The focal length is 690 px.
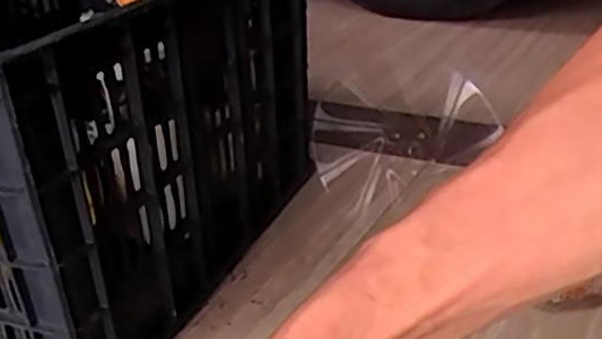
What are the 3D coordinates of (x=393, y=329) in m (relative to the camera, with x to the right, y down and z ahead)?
(0.038, 0.067, 0.283)

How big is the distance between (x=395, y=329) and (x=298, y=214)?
0.524 meters

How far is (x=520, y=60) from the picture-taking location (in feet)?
4.420

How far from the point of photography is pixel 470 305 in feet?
0.946

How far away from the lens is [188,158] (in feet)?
1.952

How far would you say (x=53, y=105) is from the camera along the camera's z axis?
1.439 ft

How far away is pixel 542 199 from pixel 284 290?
40.7 centimetres

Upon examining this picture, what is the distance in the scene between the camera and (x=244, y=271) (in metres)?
0.687

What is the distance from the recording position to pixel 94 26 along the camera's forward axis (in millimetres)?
451

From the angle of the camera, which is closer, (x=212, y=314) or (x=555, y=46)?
(x=212, y=314)

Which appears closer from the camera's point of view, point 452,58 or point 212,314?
point 212,314

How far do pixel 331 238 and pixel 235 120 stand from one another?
16.8 cm

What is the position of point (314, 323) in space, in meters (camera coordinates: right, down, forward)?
(0.006, 0.065, 0.287)

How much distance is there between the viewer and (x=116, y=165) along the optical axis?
50.8cm

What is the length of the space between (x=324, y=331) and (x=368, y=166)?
1380 mm

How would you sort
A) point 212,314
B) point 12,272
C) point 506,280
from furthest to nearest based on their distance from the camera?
point 212,314
point 12,272
point 506,280

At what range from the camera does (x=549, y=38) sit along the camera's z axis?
136.7 cm

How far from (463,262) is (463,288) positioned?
1.1cm

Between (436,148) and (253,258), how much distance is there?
104.9 centimetres

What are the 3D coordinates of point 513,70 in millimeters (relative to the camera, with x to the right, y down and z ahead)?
(401, -183, 1339)

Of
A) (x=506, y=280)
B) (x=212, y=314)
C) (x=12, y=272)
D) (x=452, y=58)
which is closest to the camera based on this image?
(x=506, y=280)

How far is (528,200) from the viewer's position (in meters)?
0.280
